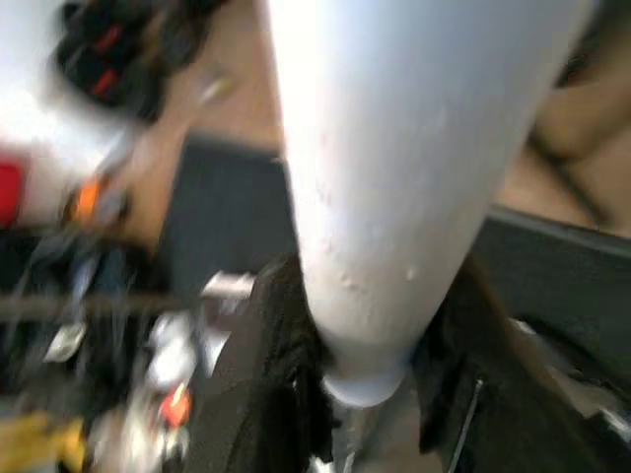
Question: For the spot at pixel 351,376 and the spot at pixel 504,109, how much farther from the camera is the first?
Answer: 0.8 inches

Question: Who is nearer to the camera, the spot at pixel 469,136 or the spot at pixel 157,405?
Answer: the spot at pixel 469,136

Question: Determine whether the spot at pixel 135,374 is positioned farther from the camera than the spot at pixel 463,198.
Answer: yes

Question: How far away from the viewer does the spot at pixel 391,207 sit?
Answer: 2.7 inches

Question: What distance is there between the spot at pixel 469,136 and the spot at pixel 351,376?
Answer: 2.1 inches

